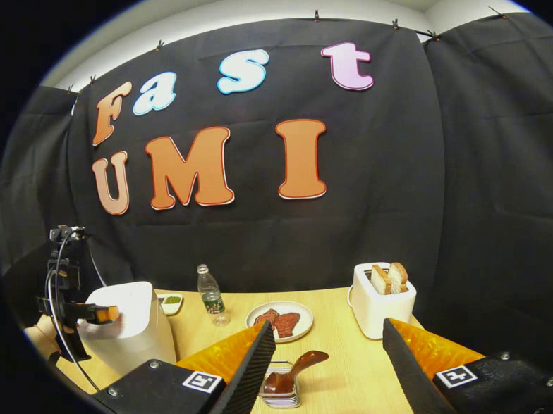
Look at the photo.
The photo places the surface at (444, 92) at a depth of sixty-two centimetres.
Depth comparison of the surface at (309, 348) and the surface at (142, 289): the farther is the surface at (142, 289).
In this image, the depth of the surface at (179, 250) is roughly eighty-three centimetres.
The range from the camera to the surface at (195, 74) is seventy centimetres.
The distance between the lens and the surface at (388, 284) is forty centimetres.
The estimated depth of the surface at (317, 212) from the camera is seventy-six centimetres.
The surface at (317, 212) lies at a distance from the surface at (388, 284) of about forty-one centimetres.
